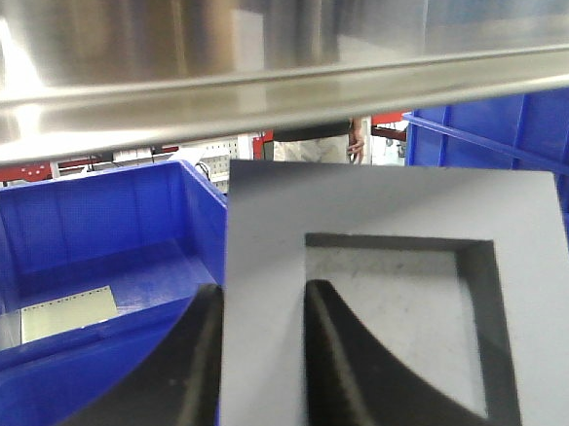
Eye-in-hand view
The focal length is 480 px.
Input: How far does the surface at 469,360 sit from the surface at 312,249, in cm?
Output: 4.9 centimetres
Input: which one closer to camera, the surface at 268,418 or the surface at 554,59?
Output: The surface at 268,418
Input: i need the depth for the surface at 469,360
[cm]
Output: 13.0 centimetres
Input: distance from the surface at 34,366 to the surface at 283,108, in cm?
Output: 41.6 centimetres
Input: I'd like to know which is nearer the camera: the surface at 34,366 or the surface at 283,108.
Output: The surface at 283,108
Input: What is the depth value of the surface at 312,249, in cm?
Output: 14.0 centimetres
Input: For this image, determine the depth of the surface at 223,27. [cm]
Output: 20.8 centimetres
